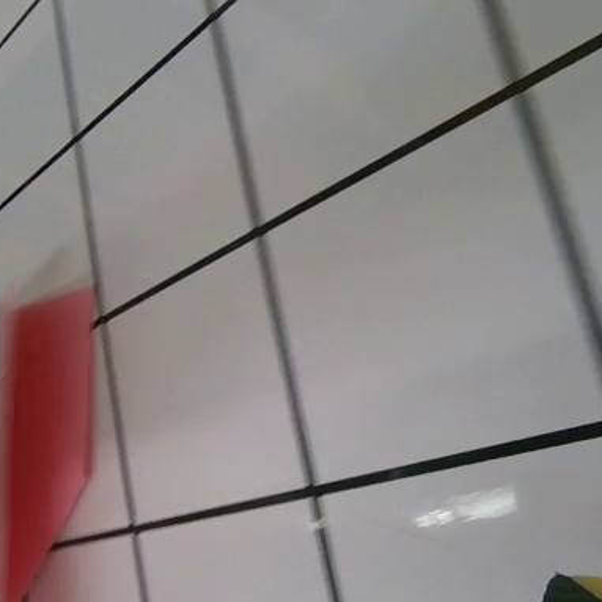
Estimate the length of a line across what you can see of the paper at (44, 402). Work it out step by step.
Actual size ≈ 16.7 cm
Endpoints: (39, 572), (50, 256)
Size in pixels = √((50 − 39)² + (572 − 256)²) = 316 px
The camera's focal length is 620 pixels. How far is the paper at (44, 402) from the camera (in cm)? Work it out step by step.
Distance = focal length × actual size / size in pixels = 620 × 16.7 / 316 = 32.8 cm
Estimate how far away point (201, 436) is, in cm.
25.3
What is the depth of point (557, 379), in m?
0.169
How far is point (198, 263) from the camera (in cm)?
25.9
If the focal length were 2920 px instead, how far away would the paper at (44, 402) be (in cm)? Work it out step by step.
Distance = focal length × actual size / size in pixels = 2920 × 16.7 / 316 = 154.3 cm
